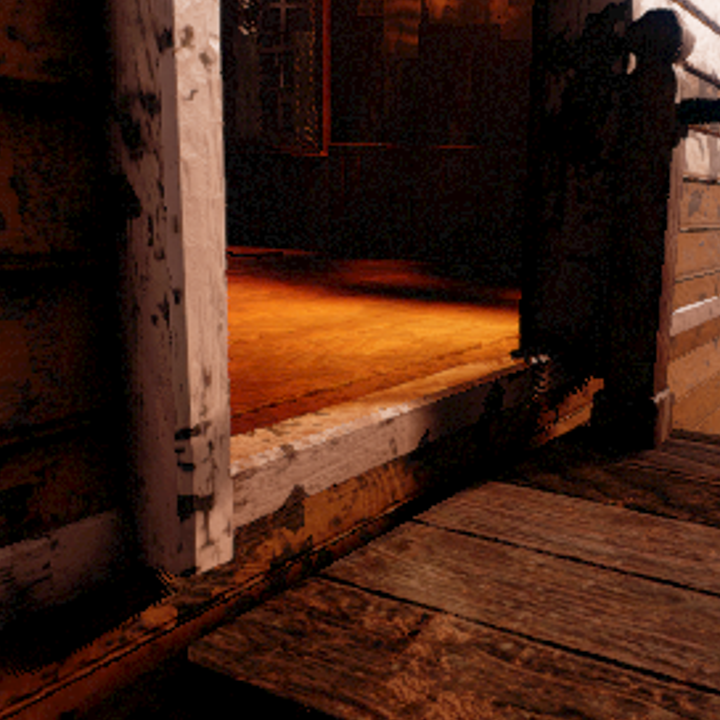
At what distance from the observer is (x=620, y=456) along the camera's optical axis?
2.21 m

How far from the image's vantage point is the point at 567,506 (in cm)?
186

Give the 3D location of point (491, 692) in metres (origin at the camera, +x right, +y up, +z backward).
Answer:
(0.19, -0.47, -1.18)

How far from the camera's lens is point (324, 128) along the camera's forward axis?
272 inches

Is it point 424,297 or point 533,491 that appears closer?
point 533,491

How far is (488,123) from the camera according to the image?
610 centimetres

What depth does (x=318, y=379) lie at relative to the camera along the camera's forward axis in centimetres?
253

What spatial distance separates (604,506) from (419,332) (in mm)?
1606

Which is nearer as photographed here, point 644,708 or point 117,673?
point 644,708

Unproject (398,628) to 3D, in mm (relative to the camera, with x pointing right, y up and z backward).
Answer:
(70, -434, -1370)

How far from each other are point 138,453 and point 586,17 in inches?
73.7

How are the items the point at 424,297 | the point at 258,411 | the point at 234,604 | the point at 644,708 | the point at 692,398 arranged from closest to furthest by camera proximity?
1. the point at 644,708
2. the point at 234,604
3. the point at 258,411
4. the point at 692,398
5. the point at 424,297

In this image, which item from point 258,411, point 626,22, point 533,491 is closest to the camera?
point 533,491

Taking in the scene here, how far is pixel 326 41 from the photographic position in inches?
268

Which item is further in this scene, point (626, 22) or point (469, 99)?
point (469, 99)

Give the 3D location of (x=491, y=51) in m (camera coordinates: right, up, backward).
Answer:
(0.96, 2.19, -6.00)

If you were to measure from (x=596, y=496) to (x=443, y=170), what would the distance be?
475 centimetres

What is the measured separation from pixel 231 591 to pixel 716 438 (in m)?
1.54

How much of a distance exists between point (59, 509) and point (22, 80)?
1.80ft

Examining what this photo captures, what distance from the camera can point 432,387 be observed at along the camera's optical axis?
2025mm

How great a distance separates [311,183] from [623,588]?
6.01m

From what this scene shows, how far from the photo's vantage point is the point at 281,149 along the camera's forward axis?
7187mm

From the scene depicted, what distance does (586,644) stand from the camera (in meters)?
1.29
